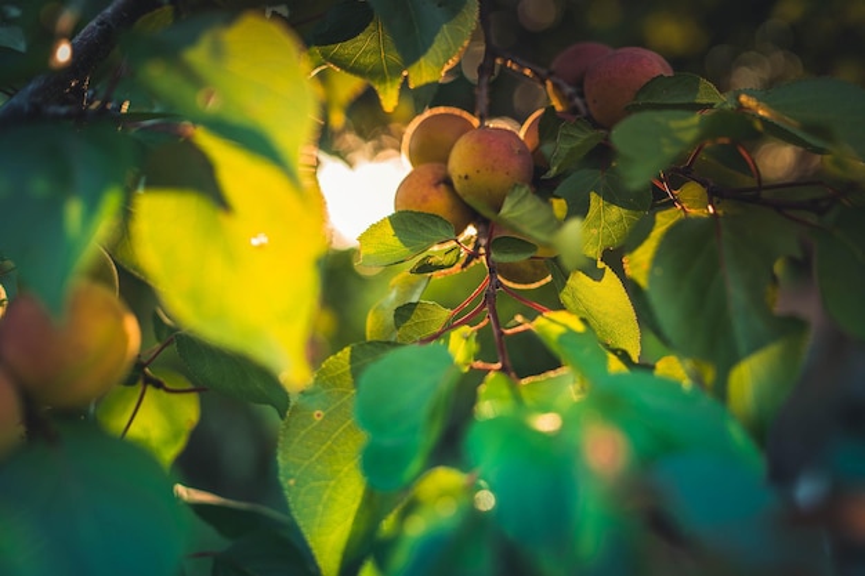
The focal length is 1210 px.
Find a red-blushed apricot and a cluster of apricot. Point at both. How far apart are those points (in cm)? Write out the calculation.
Red-blushed apricot: pixel (619, 82), depth ≈ 56.0 cm
Cluster of apricot: pixel (466, 174), depth ≈ 54.5 cm
Offset across the image ≈ 8.4 cm
Depth offset = 56.0 - 54.5 = 1.5 cm
Distance = √(offset across the image² + depth offset²) = √(8.4² + 1.5²) = 8.5 cm
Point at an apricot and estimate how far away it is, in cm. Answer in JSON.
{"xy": [489, 167], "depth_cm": 53.9}
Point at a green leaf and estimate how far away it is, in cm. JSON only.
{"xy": [239, 257], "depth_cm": 39.1}
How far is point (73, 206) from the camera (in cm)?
37.8
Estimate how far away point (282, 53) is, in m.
0.397
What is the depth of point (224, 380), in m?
0.540
